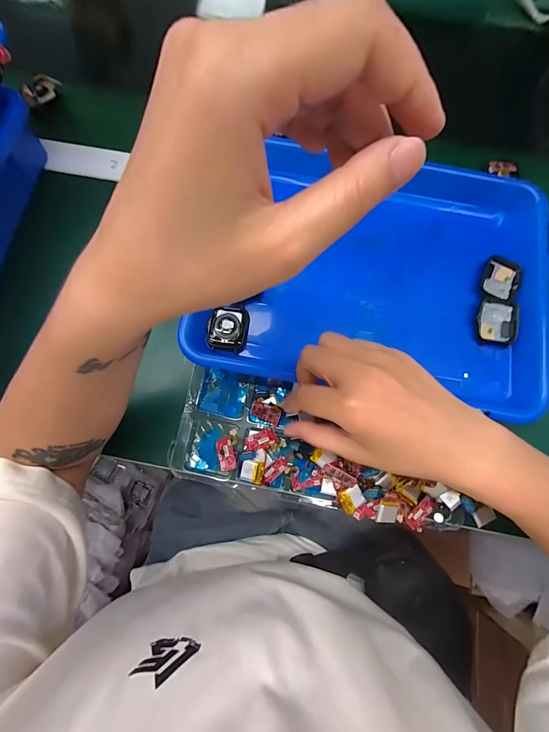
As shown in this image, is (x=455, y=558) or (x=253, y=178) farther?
(x=455, y=558)

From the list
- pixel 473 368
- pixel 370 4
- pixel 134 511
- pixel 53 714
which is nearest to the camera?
pixel 370 4

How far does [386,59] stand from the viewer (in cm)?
8.3

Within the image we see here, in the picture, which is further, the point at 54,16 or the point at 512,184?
the point at 54,16

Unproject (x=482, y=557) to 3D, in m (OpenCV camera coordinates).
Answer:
(0.428, 0.393, 0.642)

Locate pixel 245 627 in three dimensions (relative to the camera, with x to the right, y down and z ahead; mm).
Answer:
(-20, 179, 214)

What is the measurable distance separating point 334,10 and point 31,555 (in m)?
0.27

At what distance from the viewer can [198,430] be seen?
297 millimetres

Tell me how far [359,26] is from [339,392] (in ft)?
0.51

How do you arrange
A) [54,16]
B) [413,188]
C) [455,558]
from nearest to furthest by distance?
[413,188]
[455,558]
[54,16]

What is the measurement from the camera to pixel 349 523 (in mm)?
425

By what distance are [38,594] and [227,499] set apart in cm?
24.3

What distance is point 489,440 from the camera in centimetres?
19.5

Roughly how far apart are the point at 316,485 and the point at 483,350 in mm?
202

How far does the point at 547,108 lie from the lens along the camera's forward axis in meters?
1.38

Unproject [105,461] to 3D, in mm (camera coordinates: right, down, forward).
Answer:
(-431, 242, 794)

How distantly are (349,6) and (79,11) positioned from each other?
158.7 centimetres

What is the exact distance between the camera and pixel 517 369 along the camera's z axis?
287 millimetres

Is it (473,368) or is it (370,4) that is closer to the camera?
(370,4)

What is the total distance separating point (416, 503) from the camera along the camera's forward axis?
0.889 ft

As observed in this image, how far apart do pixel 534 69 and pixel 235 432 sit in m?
2.06

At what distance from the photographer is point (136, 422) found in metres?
0.31

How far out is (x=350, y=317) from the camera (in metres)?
0.31
